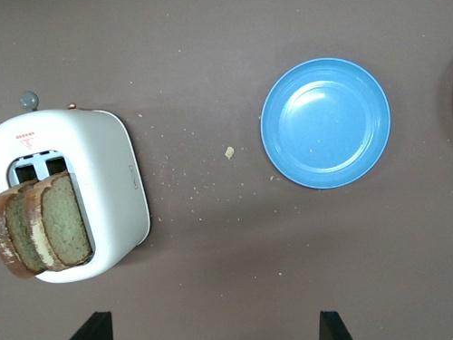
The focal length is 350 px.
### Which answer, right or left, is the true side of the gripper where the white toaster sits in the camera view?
Left

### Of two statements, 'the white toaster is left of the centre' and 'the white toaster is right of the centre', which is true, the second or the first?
The first

